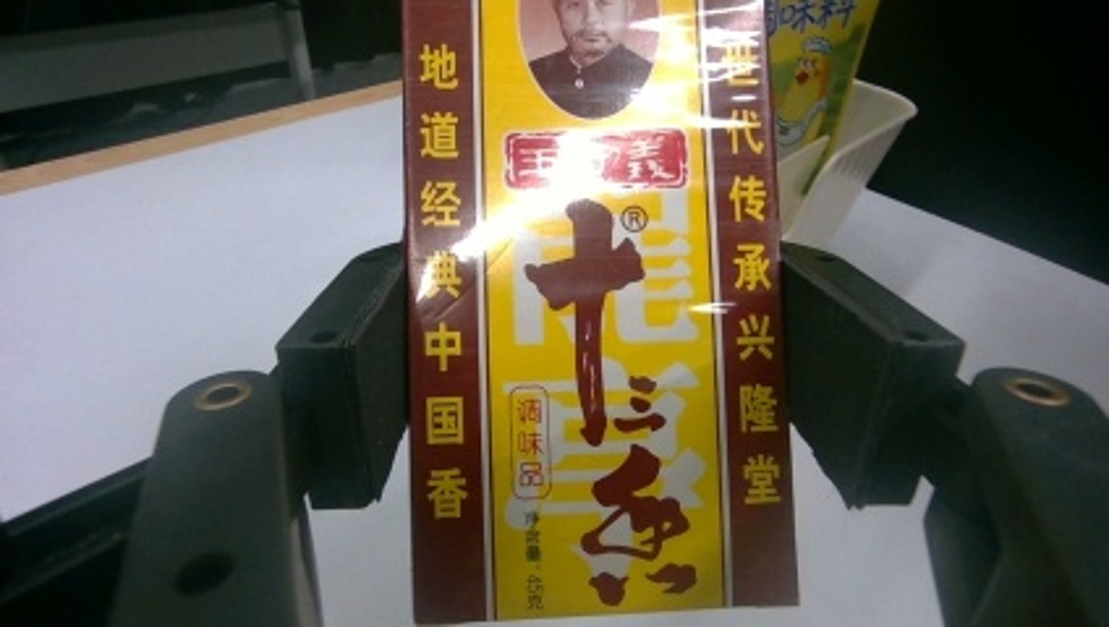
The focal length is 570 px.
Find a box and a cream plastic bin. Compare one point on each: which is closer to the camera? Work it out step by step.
Box: at (597, 429), depth ~ 8.0 cm
Cream plastic bin: at (809, 223), depth ~ 27.3 cm
Compare the depths: 8.0 < 27.3
Closer to the camera: box
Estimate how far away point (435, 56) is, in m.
0.082
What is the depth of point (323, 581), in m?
0.179
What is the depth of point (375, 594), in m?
0.178
